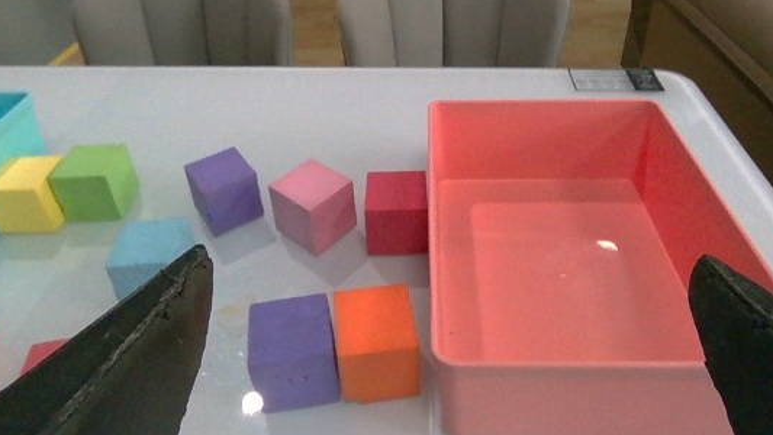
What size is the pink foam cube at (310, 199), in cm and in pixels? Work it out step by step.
Actual span ≈ 8.4 cm
Endpoints: (289, 172), (340, 237)
Span in the image = √((340 − 289)² + (237 − 172)²) = 83 px
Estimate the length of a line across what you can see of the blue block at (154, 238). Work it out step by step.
Actual span ≈ 7.6 cm
Endpoints: (109, 273), (181, 218)
Span in the image = √((181 − 109)² + (273 − 218)²) = 91 px
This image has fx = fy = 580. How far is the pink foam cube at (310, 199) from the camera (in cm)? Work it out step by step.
Distance from the camera = focal length × actual span ÷ span in the image = 580 × 8.4 ÷ 83 = 58.7 cm
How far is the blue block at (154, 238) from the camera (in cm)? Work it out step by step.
Distance from the camera = focal length × actual span ÷ span in the image = 580 × 7.6 ÷ 91 = 48.4 cm
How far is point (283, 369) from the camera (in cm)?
41.2
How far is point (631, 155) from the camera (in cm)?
64.1
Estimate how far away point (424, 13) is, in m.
1.19
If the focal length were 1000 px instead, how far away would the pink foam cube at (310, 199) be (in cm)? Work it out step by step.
Distance from the camera = focal length × actual span ÷ span in the image = 1000 × 8.4 ÷ 83 = 101.2 cm
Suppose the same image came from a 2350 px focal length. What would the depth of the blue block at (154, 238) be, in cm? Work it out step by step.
Distance from the camera = focal length × actual span ÷ span in the image = 2350 × 7.6 ÷ 91 = 196.3 cm
